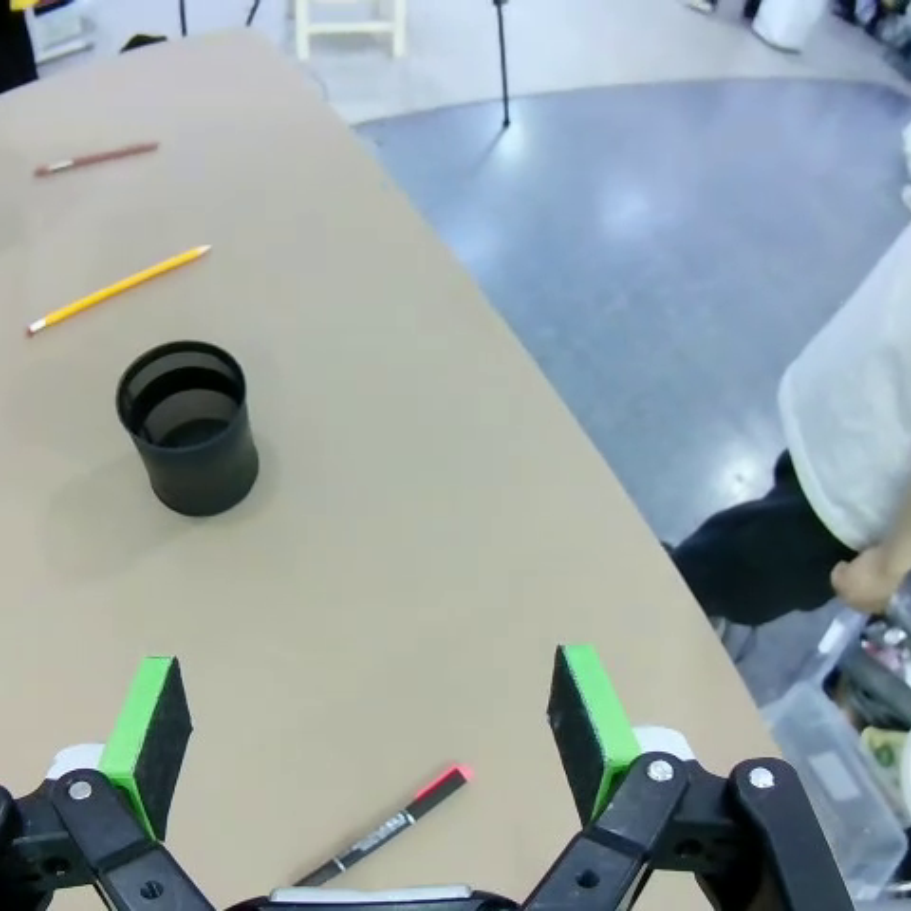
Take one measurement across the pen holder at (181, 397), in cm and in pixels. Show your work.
Physical size: about 12.3 cm
Edges: (168, 343), (211, 515)
Size in the image = sqrt((211 - 168)^2 + (515 - 343)^2) = 177 px
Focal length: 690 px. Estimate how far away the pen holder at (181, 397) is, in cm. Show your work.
Distance from the camera = focal length * physical size / size in the image = 690 * 12.3 / 177 = 47.9 cm
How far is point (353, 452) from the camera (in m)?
0.52
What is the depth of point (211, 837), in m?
0.39
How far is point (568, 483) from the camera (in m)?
0.51
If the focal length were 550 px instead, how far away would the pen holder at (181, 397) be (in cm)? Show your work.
Distance from the camera = focal length * physical size / size in the image = 550 * 12.3 / 177 = 38.2 cm
